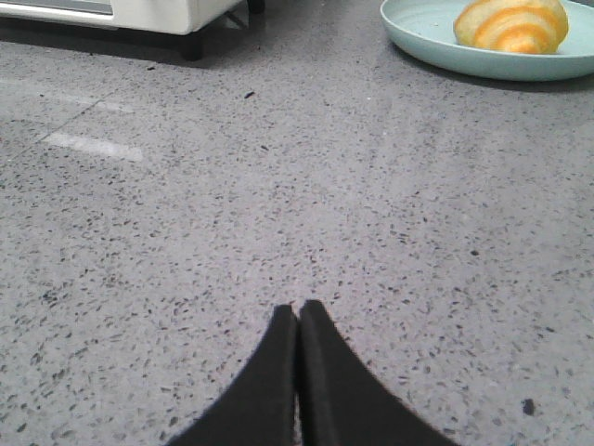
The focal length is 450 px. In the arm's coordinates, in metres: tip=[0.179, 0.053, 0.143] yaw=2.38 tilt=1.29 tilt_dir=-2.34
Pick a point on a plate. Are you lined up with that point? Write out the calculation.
Plate: at (483, 60)
Spot straight below the gripper: (303, 414)
Offset right in the picture ≈ 0.132 m
Offset up in the picture ≈ 0.243 m
Picture right, in the arm's axes = (cos(yaw), sin(yaw)) = (cos(2.38), sin(2.38)) = (-0.724, 0.690)
Picture up, in the arm's axes = (-sin(yaw), cos(yaw)) = (-0.690, -0.724)
Move = offset right · picture right + offset up · picture up = 0.132 · (-0.724, 0.690) + 0.243 · (-0.690, -0.724) = (-0.263, -0.085) m
Goal = tip + move = (0.179, 0.053) + (-0.263, -0.085) = (-0.084, -0.032) m
Length of the move = √((-0.263)² + (-0.085)²) = 0.276 m
Lined up (within 0.02 m)? 0.276 ≥ 0.02, so no
